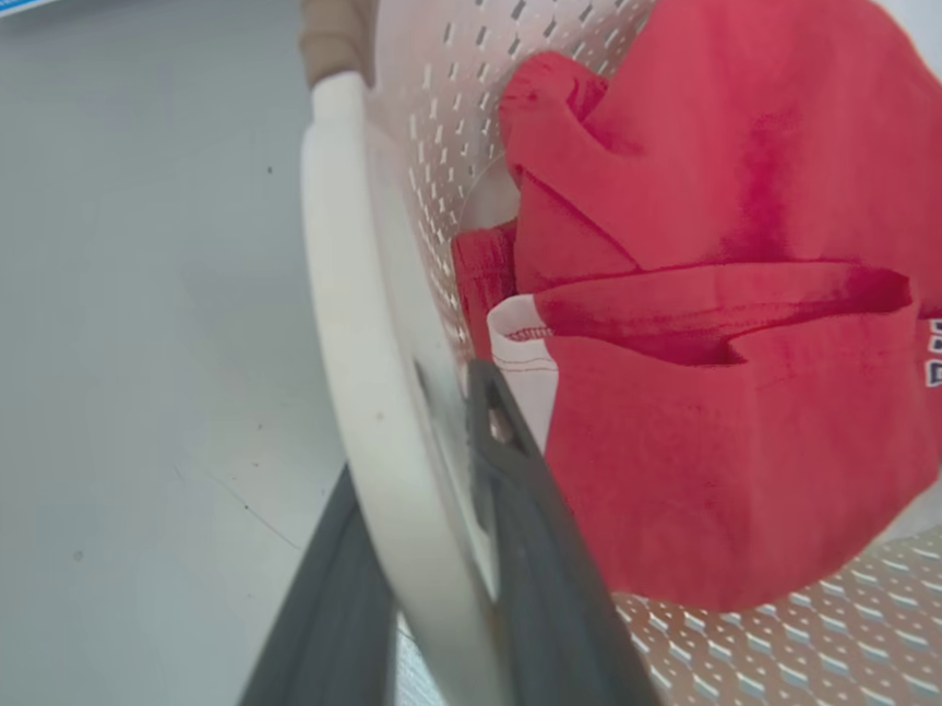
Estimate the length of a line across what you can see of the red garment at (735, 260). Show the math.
Actual span ≈ 16.9 cm
Edge pixels: (634, 44), (868, 541)
Apparent span = √((868 - 634)² + (541 - 44)²) = 549 px
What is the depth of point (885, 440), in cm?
15.8
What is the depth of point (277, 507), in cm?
23.6
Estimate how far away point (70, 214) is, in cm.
23.6
